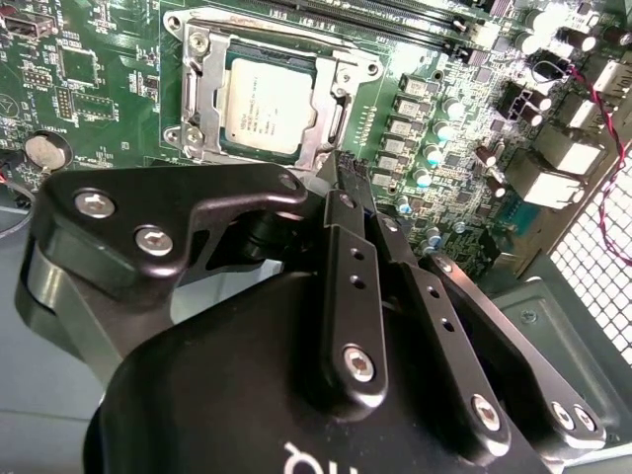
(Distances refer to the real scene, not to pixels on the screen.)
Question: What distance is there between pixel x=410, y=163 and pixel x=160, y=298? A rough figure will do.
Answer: It's about 17cm.

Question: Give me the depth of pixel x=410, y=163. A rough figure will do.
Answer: 22cm.

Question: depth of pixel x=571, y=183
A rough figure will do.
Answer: Estimated at 19cm.

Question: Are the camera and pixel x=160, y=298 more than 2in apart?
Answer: yes

